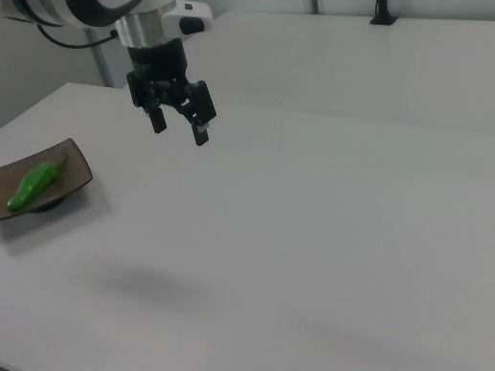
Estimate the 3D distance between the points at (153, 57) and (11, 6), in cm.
18.2
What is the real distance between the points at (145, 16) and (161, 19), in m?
0.02
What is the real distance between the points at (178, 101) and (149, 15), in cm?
13.8
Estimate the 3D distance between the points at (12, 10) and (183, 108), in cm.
25.1
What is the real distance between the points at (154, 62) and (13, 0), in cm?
18.6
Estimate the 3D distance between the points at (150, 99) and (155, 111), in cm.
4.4
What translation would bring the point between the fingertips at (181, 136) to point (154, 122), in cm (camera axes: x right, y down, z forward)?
-4.3, -2.3, 0.6
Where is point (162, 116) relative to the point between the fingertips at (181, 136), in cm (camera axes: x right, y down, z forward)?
-3.4, -3.2, 1.7
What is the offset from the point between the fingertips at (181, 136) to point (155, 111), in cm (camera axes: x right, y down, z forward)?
-4.1, -3.9, 0.4
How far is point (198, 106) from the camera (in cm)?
82.3
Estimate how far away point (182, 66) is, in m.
0.83
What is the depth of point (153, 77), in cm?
81.1
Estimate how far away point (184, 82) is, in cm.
83.9
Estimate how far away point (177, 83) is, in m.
0.83
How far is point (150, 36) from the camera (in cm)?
77.4
